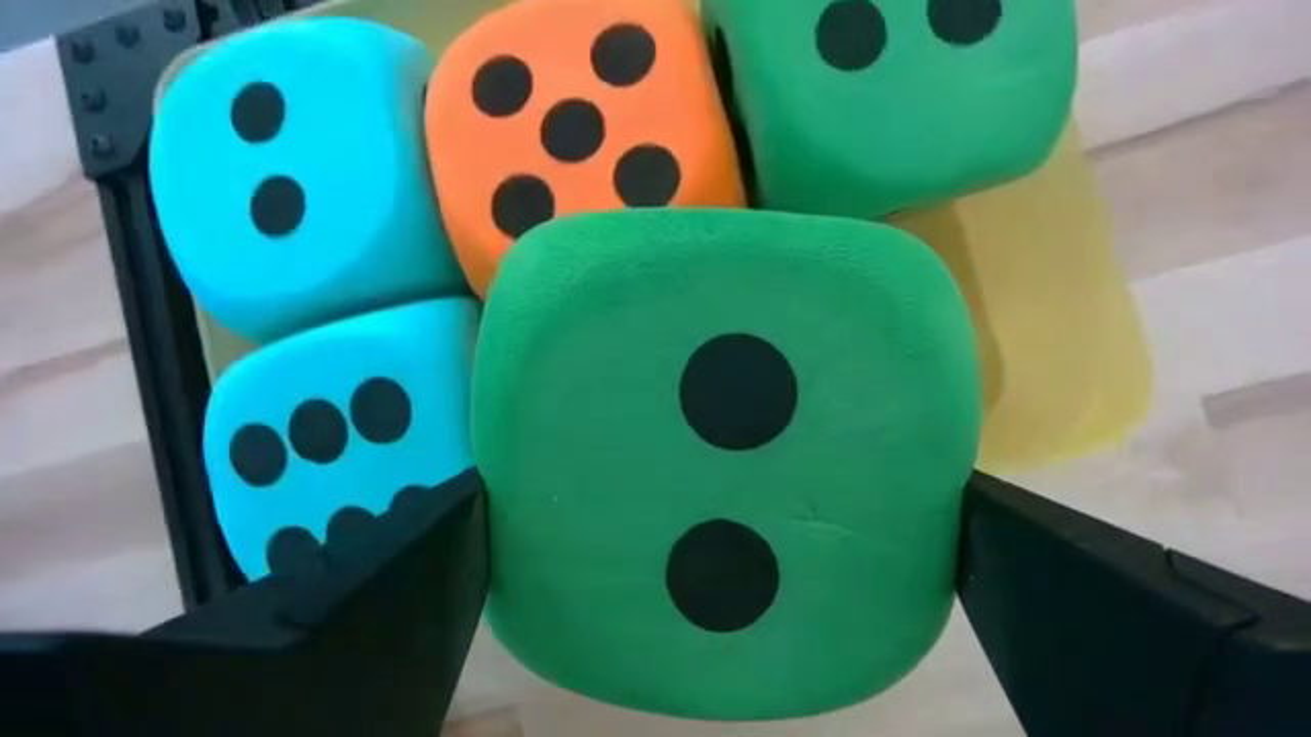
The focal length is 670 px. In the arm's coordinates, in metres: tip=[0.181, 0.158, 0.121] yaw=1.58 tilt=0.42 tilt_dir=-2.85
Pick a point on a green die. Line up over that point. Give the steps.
Green die: pixel (904, 95)
Where the gripper would land: (722, 489)
Offset right in the image ~ 0.040 m
Offset up in the image ~ 0.086 m
Image right, in the arm's axes = (cos(yaw), sin(yaw)) = (cos(1.58), sin(1.58)) = (-0.009, 1.000)
Image up, in the arm's axes = (-sin(yaw), cos(yaw)) = (-1.000, -0.009)
Move = offset right * image right + offset up * image up = 0.040 * (-0.009, 1.000) + 0.086 * (-1.000, -0.009) = (-0.086, 0.039) m
Goal = tip + move = (0.181, 0.158) + (-0.086, 0.039) = (0.095, 0.197) m
Length of the move = sqrt((-0.086)**2 + 0.039**2) = 0.094 m
Lined up before the move (within 0.02 m)? 0.094 >= 0.02, so no
